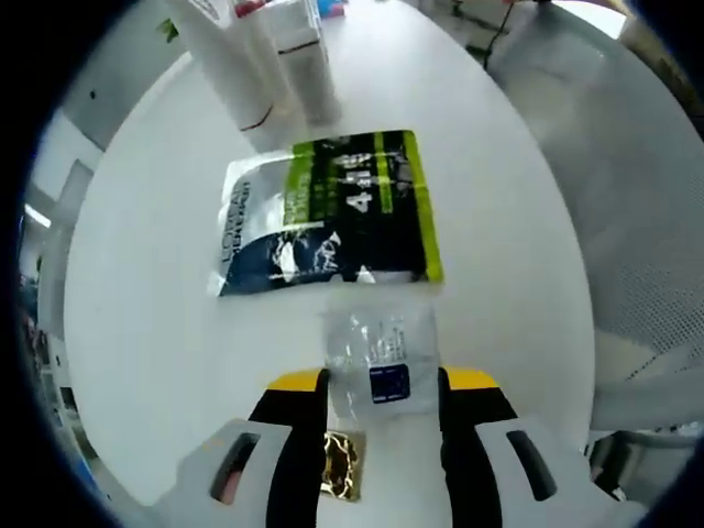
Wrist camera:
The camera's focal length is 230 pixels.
If you stretched a string from the spot at [402, 150] straight to the round white table located at [517, 220], how long would it be, in centimeters?
Just about 9.8 centimeters.
What's the spatial distance between the spot at [298, 221] and the spot at [184, 339], in centimeters?
Looks like 13.2 centimeters.
depth check: the spot at [389, 112] beyond the round white table located at [517, 220]?
yes
